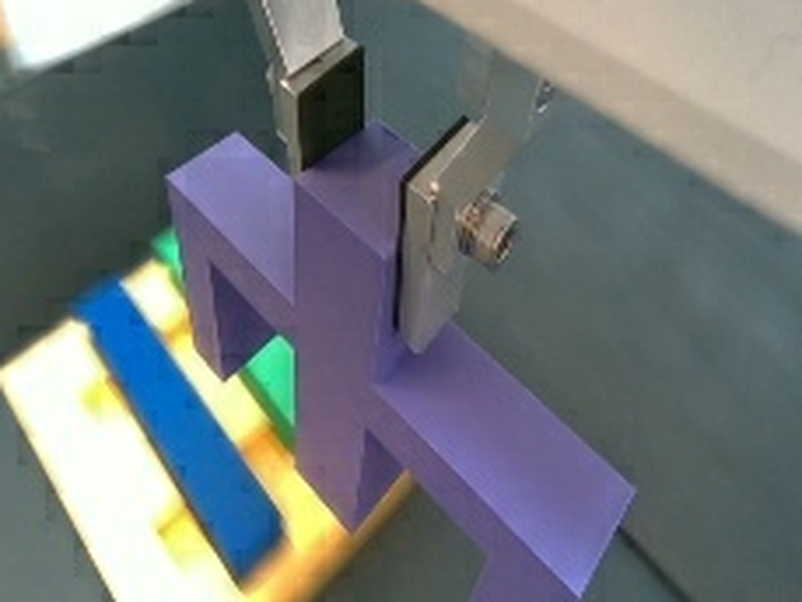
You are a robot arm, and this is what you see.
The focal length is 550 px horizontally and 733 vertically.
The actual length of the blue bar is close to 19.6cm.
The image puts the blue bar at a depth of 33.2cm.
